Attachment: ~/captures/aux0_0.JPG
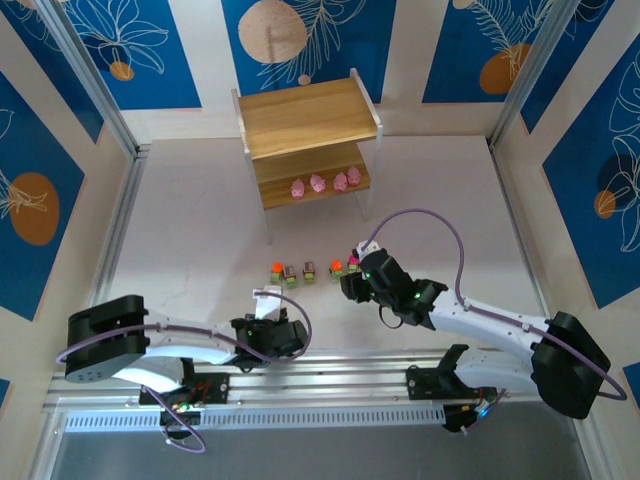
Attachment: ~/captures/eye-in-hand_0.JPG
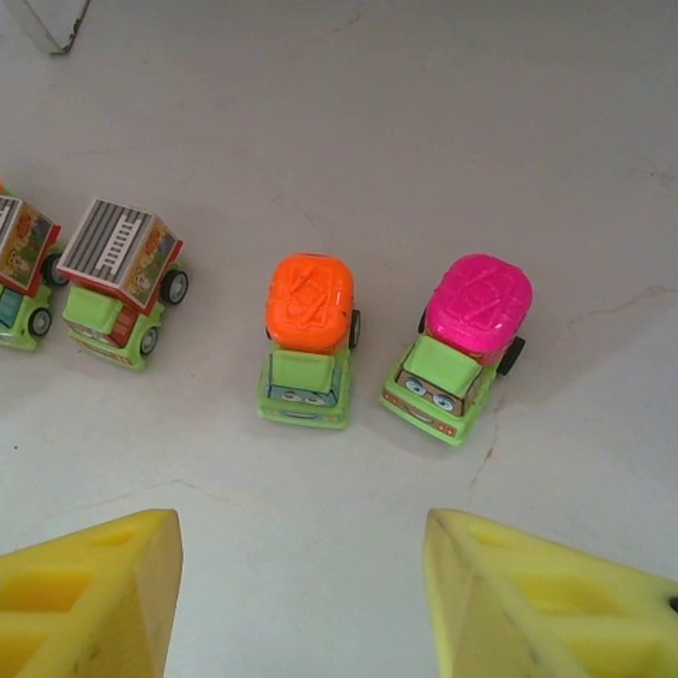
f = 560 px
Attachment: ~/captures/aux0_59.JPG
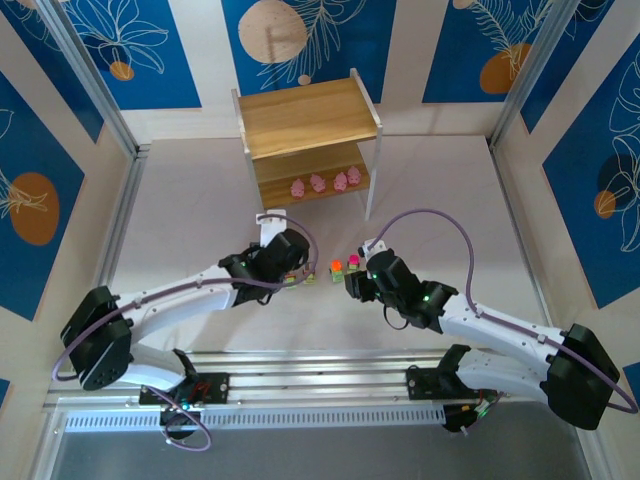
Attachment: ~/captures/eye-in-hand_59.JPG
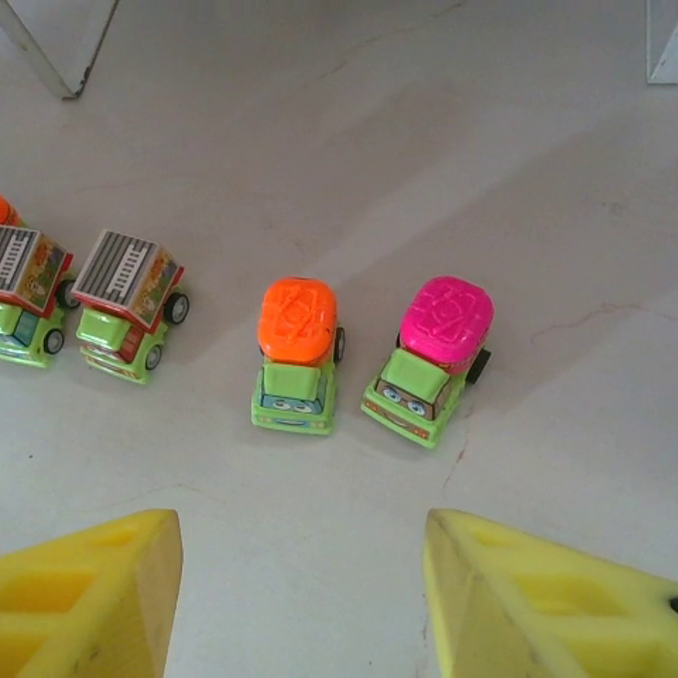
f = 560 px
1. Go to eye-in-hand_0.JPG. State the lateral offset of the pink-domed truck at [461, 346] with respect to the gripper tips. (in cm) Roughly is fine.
The arm's lateral step to align the jaws with the pink-domed truck at [461, 346] is 4cm to the right.
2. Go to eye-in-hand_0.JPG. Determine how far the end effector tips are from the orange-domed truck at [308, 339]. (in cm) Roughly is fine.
Straight-line range from the fingertips to the orange-domed truck at [308, 339]: 7cm.
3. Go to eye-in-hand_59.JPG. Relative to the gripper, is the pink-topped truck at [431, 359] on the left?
nope
